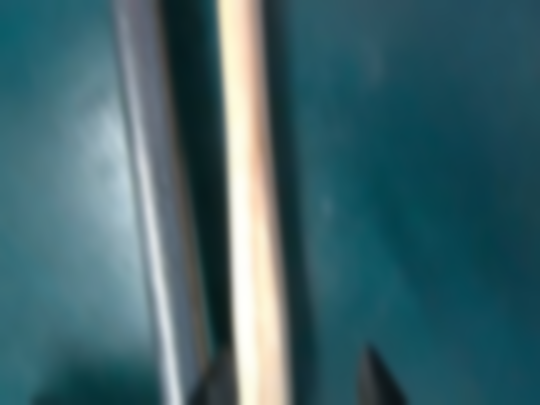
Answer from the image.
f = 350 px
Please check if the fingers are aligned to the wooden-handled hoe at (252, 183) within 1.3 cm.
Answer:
nope
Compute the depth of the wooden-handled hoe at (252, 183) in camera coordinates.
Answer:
approx. 14.6 cm
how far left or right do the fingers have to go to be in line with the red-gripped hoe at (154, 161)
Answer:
left: 5.7 cm
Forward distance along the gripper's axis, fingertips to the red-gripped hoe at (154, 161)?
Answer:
approx. 7.6 cm
